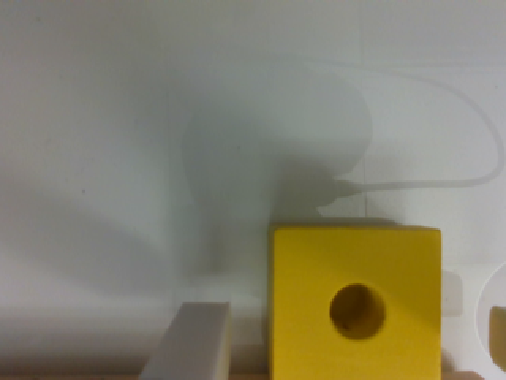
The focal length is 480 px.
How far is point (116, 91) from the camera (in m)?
0.170
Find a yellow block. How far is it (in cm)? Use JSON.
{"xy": [356, 292], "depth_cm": 16.4}
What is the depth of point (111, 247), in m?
0.171
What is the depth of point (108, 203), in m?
0.171
